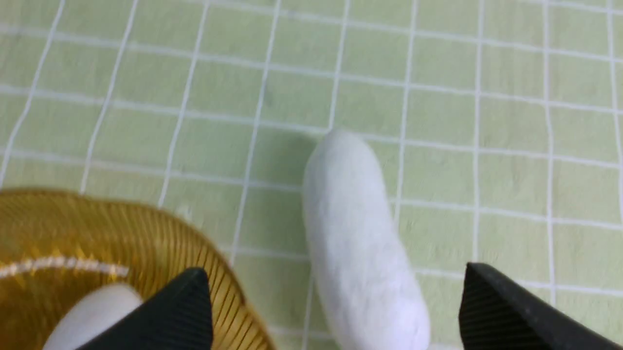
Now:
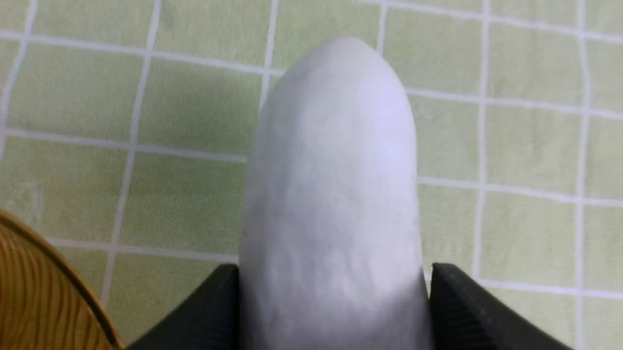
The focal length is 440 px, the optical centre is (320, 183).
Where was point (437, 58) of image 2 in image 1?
[444, 122]
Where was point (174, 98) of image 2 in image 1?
[271, 151]
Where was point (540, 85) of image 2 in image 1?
[518, 139]
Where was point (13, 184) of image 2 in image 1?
[174, 206]
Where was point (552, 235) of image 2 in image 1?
[527, 242]
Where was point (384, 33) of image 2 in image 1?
[407, 106]
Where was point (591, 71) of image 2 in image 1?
[555, 128]
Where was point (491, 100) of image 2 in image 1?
[482, 150]
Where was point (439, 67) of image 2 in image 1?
[445, 128]
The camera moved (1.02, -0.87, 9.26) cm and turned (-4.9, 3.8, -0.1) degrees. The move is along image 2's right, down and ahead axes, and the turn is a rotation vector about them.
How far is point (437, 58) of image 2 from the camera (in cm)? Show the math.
Same point in image 1: (444, 122)
Lens distortion: small
With the camera's turn undone = (444, 122) rotated by (4.9, -3.8, 0.1) degrees = (415, 85)
Disparity in y = 85 - 58 = 27 px
Pixels from centre = 85 - 183 = -98 px
Depth = (focal length · move down - pixels from centre · move ahead) / disparity = (440 · (-0.87) - (-98) · 9.26) / 27 = (-382.8 - (-907.48)) / 27 = 524.68 / 27 = 19.4 cm
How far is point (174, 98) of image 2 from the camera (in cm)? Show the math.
Same point in image 1: (271, 151)
Lens distortion: small
With the camera's turn undone = (271, 151) rotated by (4.9, -3.8, 0.1) degrees = (241, 112)
Disparity in x = 241 - 174 = 67 px
Pixels from centre = 241 - 320 = -79 px
Depth = (focal length · move right - pixels from centre · move ahead) / disparity = (440 · 1.02 - (-79) · 9.26) / 67 = (448.8 - (-731.54)) / 67 = 1180.34 / 67 = 17.6 cm
